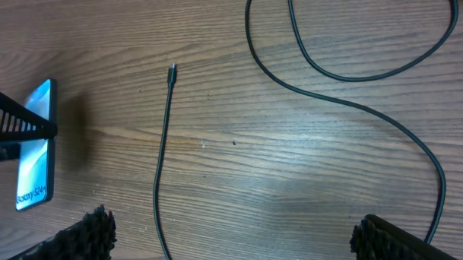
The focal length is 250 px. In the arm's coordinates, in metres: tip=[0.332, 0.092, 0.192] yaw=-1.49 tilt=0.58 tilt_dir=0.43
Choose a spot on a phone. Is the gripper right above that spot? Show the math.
Phone: pixel (36, 162)
Going straight down, the gripper lands at: (279, 183)
Offset right in the picture ~ -0.278 m
Offset up in the picture ~ 0.025 m
Picture right, in the arm's axes = (cos(yaw), sin(yaw)) = (cos(-1.49), sin(-1.49)) = (0.081, -0.997)
Picture up, in the arm's axes = (-sin(yaw), cos(yaw)) = (0.997, 0.081)
Move = offset right * picture right + offset up * picture up = -0.278 * (0.081, -0.997) + 0.025 * (0.997, 0.081) = (0.002, 0.279) m
Goal = tip + move = (0.332, 0.092) + (0.002, 0.279) = (0.334, 0.371) m
Length of the move = sqrt(0.002**2 + 0.279**2) = 0.279 m
Lined up (within 0.02 m)? 0.279 >= 0.02, so no
